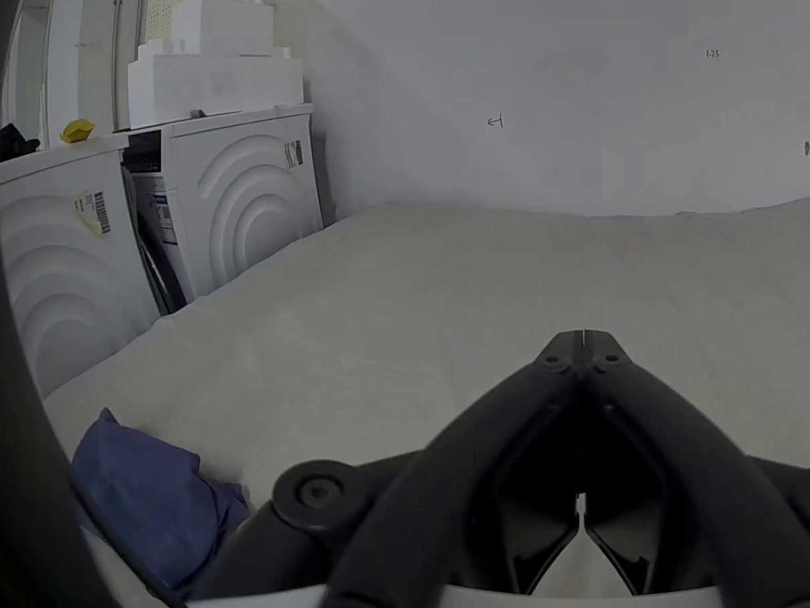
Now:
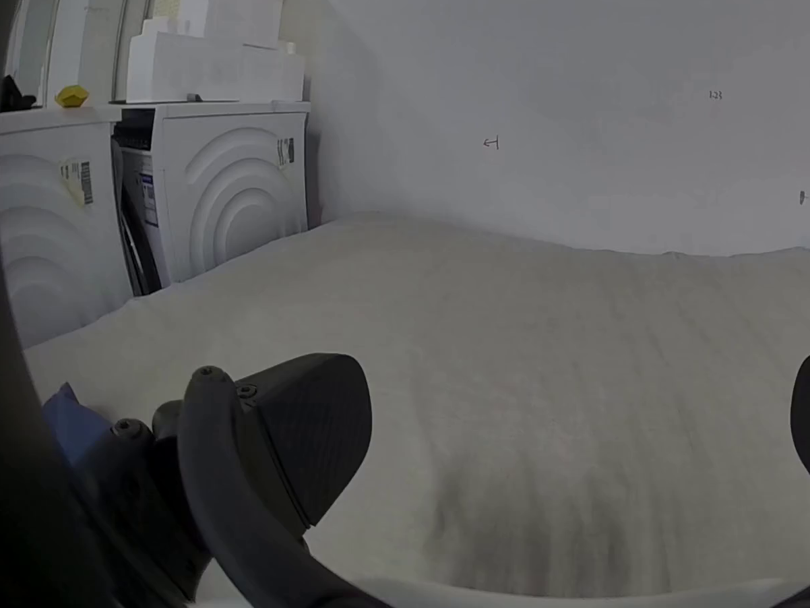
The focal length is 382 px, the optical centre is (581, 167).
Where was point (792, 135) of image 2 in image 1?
[792, 87]
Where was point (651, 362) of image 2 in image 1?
[672, 318]
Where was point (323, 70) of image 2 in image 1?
[321, 70]
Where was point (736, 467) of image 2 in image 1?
[761, 412]
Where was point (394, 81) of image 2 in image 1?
[393, 72]
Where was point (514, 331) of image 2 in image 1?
[536, 300]
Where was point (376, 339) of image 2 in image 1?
[403, 322]
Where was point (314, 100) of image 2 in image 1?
[315, 101]
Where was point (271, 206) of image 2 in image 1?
[286, 209]
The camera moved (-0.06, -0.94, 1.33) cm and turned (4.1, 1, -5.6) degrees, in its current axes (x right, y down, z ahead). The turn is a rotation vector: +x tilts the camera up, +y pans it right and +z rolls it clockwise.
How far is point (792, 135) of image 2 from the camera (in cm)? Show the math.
In image 1: (792, 87)
Lens distortion: too large to triangulate
Estimated depth ≈ 107.7 cm
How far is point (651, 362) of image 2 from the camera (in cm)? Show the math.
In image 1: (672, 318)
Lens distortion: too large to triangulate
Estimated depth ≈ 50.0 cm
